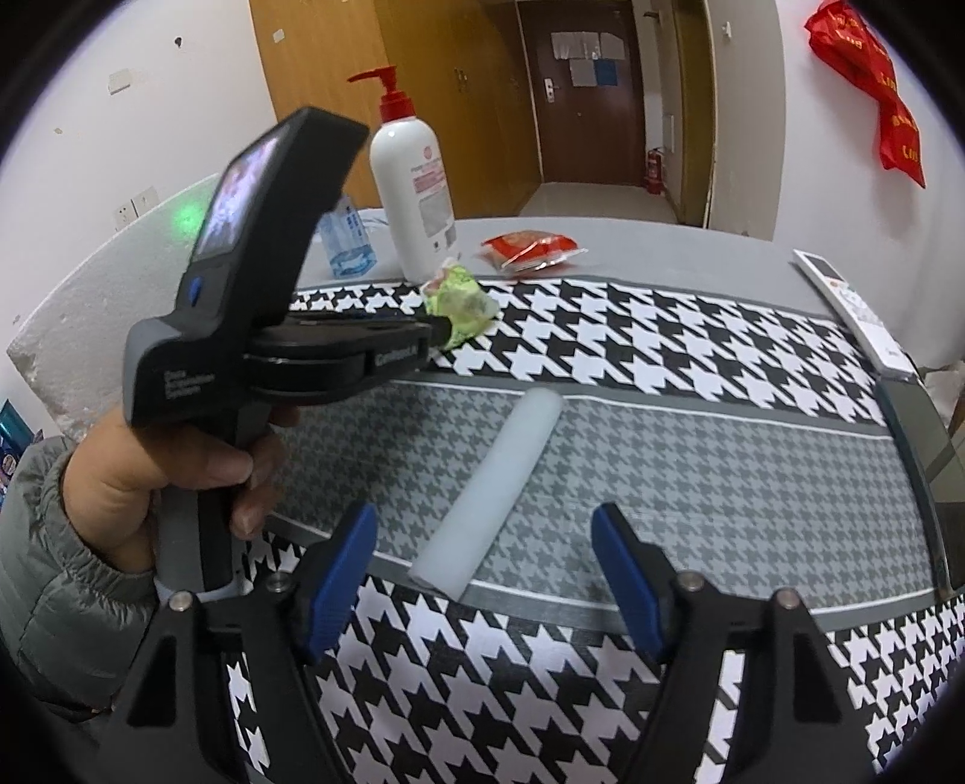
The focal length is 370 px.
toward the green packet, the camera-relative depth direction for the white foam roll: farther
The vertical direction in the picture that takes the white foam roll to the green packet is up.
